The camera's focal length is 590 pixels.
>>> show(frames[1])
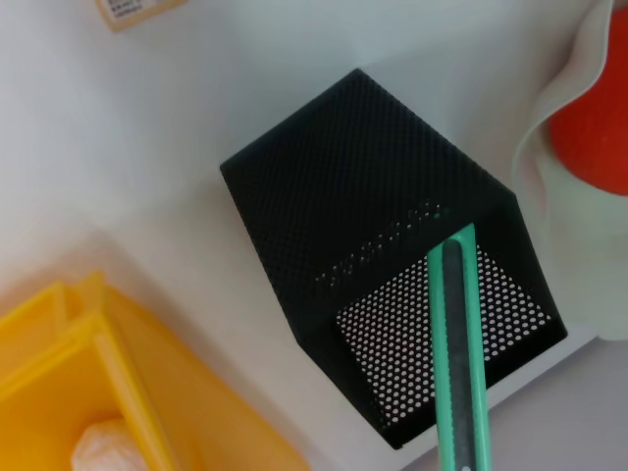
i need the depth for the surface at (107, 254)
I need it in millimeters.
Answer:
248 mm
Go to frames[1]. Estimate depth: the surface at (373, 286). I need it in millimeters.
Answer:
157 mm
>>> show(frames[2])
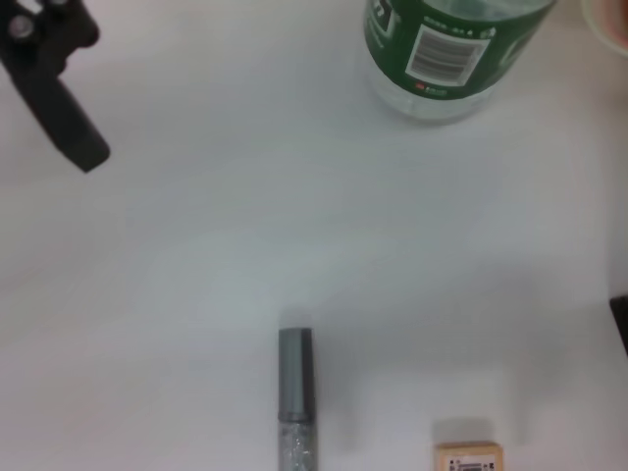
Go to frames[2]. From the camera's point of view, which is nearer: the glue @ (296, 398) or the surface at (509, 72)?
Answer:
the glue @ (296, 398)
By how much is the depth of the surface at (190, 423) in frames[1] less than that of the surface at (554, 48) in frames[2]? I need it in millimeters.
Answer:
37 mm
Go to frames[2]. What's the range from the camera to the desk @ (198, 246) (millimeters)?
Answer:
233 mm
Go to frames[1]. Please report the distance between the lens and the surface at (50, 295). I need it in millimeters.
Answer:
215 mm
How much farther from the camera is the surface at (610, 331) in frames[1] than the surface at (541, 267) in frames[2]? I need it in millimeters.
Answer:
78 mm
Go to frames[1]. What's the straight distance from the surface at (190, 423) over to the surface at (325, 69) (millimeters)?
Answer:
143 mm
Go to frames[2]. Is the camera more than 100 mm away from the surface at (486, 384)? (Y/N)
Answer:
Y
